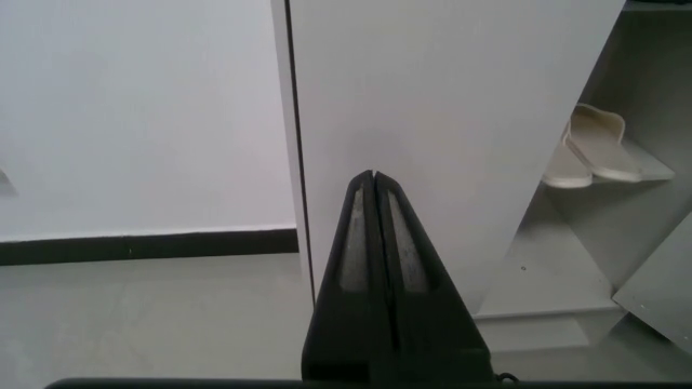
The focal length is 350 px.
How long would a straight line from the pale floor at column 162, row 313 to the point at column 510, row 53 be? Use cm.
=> 69.4
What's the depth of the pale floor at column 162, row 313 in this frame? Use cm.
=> 65.9
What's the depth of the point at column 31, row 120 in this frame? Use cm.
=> 54.0
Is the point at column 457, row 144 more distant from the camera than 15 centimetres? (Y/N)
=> Y
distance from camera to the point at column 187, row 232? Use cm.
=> 71.3
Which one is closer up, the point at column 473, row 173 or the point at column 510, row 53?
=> point at column 510, row 53
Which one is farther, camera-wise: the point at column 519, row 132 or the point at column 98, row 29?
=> point at column 98, row 29
